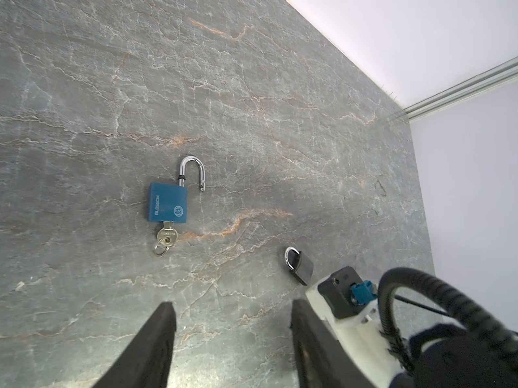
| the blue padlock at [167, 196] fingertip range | 142 mm |
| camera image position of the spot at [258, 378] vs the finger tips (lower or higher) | lower |
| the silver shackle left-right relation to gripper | left |
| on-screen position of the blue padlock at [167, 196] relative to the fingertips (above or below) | above |
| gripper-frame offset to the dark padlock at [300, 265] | right by 97 mm, down by 127 mm, forward by 157 mm |
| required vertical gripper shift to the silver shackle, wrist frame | up by 6 mm |
